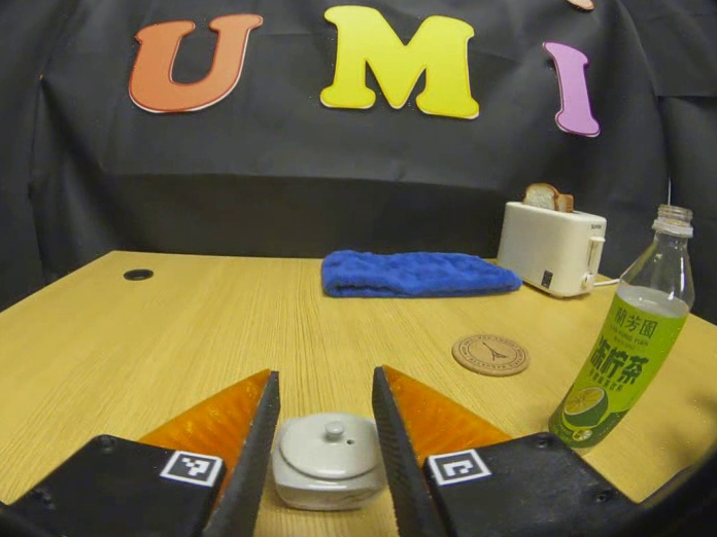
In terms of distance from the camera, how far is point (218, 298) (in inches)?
16.64

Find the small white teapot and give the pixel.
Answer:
(328, 461)

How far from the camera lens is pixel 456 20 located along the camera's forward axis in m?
0.517

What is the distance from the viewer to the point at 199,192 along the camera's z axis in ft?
1.823

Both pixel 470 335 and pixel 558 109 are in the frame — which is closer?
pixel 470 335

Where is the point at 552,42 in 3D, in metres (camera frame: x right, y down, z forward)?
(0.525, -0.619, 0.531)

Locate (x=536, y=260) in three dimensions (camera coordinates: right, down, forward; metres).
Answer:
(0.314, -0.009, 0.521)

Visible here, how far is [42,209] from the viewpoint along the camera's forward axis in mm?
473

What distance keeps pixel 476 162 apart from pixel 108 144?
767mm

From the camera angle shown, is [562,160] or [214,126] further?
[562,160]

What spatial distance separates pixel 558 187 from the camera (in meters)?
0.643

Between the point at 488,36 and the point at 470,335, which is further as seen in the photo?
the point at 488,36

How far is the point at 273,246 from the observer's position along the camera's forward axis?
62.0 cm

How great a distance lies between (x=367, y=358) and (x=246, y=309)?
18.0 centimetres

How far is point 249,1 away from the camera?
46.2cm

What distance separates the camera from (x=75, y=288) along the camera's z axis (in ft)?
1.200

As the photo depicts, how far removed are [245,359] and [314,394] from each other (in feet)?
0.274

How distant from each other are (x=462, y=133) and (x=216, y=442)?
2.202 feet
